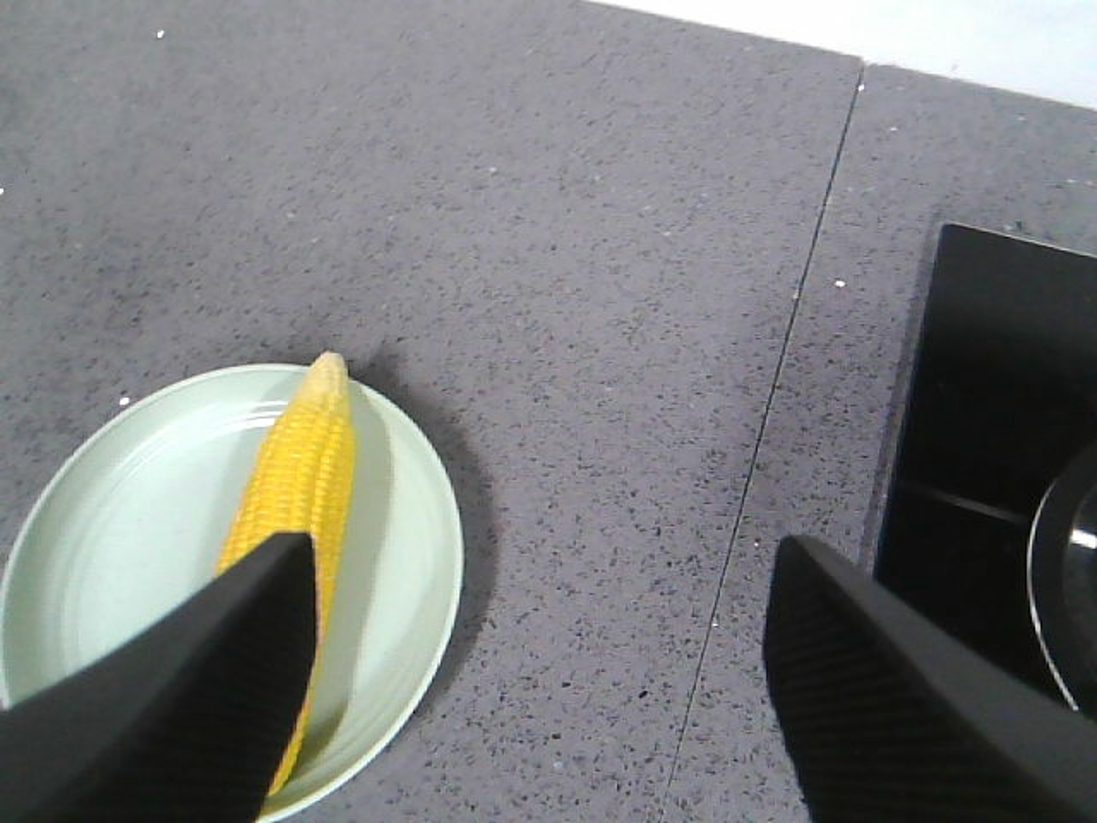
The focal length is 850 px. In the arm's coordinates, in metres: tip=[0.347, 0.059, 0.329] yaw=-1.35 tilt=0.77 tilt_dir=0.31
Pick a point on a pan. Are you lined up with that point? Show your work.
Pan: at (1067, 592)
Going straight down, the gripper lands at: (587, 693)
Error right in the image ≈ 0.196 m
Error up in the image ≈ 0.040 m
Image right, in the arm's axes = (cos(yaw), sin(yaw)) = (cos(-1.35), sin(-1.35)) = (0.219, -0.976)
Image up, in the arm's axes = (-sin(yaw), cos(yaw)) = (0.976, 0.219)
Move = error right × image right + error up × image up = 0.196 × (0.219, -0.976) + 0.040 × (0.976, 0.219) = (0.082, -0.183) m
Goal = tip + move = (0.347, 0.059) + (0.082, -0.183) = (0.429, -0.124) m
Distance to move = √(0.082² + (-0.183)²) = 0.201 m
Lined up (within 0.02 m)? 0.201 ≥ 0.02, so no
